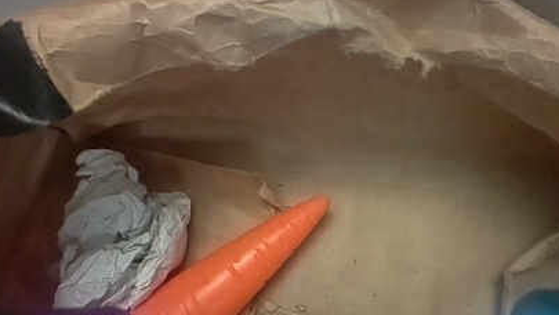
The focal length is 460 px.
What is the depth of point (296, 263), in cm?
19.5
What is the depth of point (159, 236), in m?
0.177
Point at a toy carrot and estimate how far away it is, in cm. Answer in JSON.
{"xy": [227, 279], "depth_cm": 17.6}
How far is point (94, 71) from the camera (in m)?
0.106
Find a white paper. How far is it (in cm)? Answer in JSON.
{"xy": [115, 234], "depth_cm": 17.5}
